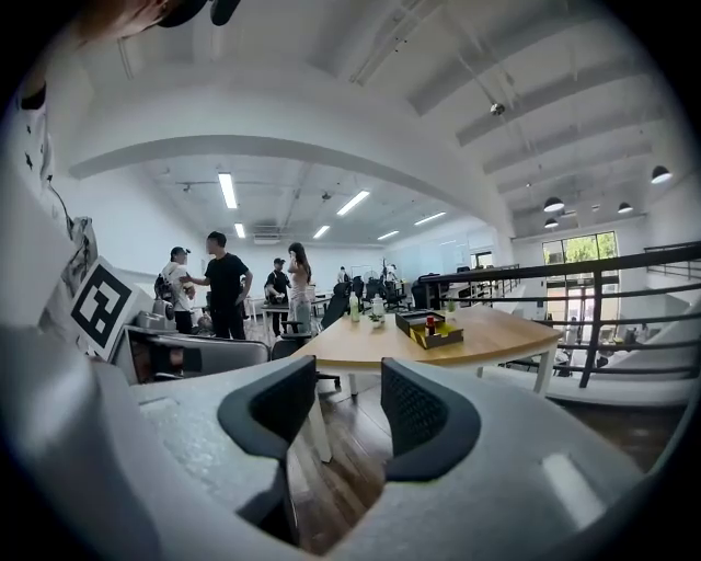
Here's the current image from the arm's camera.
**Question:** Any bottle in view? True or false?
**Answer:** true

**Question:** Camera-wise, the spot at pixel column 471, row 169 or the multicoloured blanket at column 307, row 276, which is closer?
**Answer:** not found

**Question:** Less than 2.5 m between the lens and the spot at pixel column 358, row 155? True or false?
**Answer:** true

